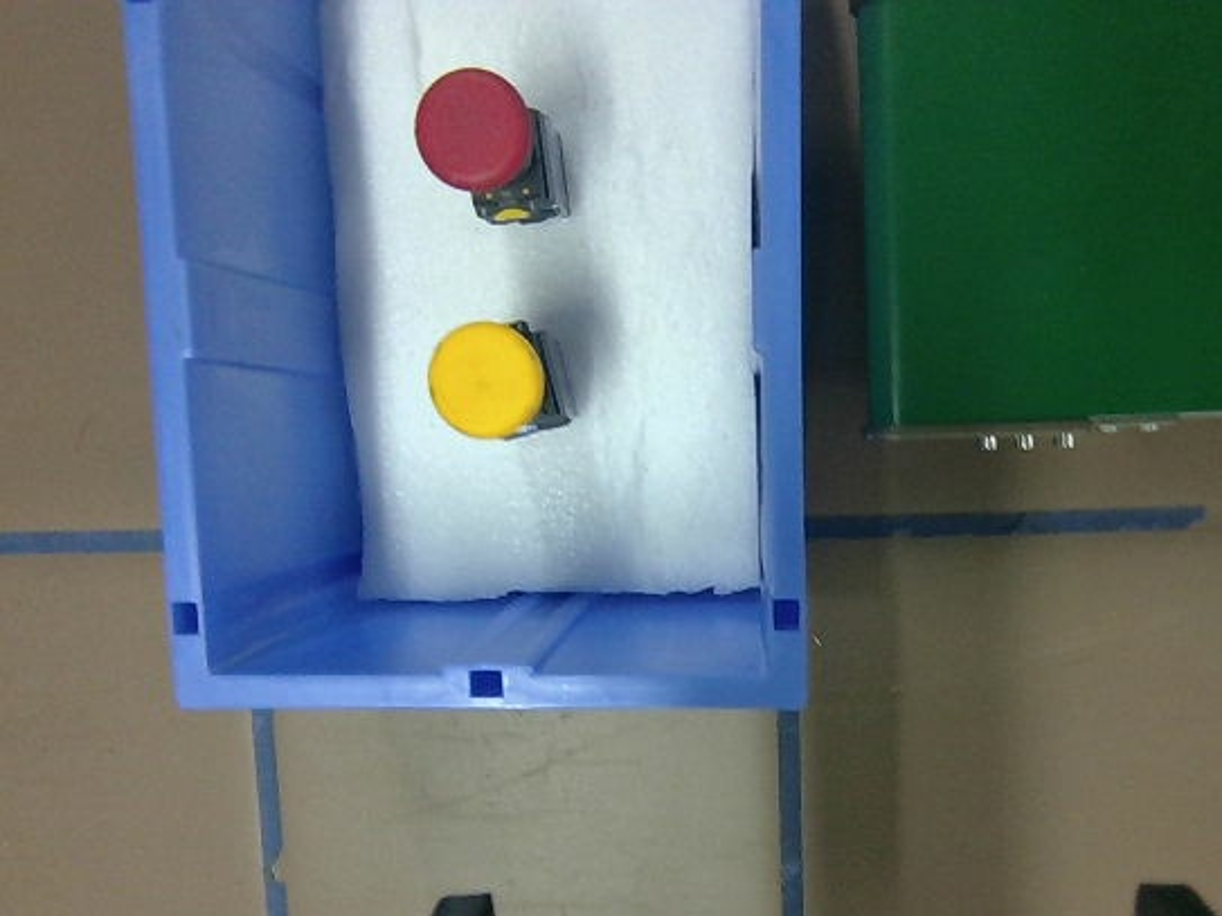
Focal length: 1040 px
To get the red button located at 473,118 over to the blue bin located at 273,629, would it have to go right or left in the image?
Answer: left
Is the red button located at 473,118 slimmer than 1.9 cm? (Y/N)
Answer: N
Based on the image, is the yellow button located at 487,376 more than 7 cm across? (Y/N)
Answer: N
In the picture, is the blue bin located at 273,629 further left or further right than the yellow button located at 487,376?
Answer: left
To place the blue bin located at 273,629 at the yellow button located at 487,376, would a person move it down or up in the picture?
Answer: up
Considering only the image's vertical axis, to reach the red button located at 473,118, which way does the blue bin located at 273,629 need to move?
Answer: up
